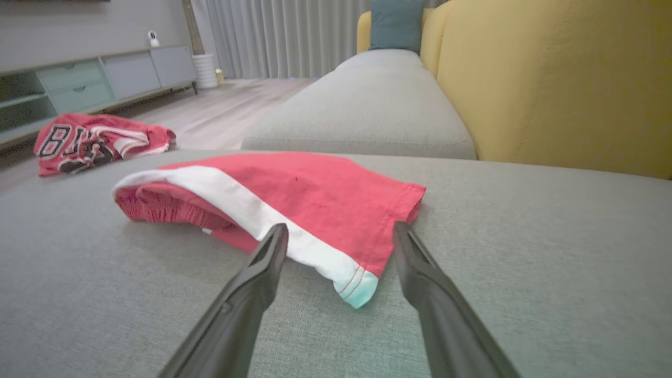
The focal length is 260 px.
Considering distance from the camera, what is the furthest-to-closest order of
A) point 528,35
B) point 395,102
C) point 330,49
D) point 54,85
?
1. point 330,49
2. point 54,85
3. point 395,102
4. point 528,35

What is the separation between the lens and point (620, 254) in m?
0.20

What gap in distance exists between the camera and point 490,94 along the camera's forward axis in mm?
540

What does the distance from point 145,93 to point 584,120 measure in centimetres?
291.2

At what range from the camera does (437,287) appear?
0.07 meters

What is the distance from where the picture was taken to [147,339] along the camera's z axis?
162 mm

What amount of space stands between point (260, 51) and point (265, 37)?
190 mm

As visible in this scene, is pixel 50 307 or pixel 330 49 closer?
pixel 50 307

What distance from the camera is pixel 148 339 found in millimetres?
163

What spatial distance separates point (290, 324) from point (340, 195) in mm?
103

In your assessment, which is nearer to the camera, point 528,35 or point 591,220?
point 591,220

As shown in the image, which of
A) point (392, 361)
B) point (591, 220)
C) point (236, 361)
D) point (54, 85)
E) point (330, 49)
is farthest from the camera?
point (330, 49)

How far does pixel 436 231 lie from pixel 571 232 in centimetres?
11.9

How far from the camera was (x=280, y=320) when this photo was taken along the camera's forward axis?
0.17 m

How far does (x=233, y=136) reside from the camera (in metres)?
1.63

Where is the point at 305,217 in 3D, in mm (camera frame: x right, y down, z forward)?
(-23, 5, 191)

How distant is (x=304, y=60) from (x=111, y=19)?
80.44 inches

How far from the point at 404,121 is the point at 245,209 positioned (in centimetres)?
49.4

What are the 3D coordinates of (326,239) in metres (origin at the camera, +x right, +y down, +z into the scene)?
(-0.007, 0.021, 0.180)

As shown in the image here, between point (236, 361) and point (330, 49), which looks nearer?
point (236, 361)

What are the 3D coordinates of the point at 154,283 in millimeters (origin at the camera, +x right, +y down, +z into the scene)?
(-140, 57, 196)

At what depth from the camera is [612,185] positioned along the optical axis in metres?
0.30

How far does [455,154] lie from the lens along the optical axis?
1.756 feet
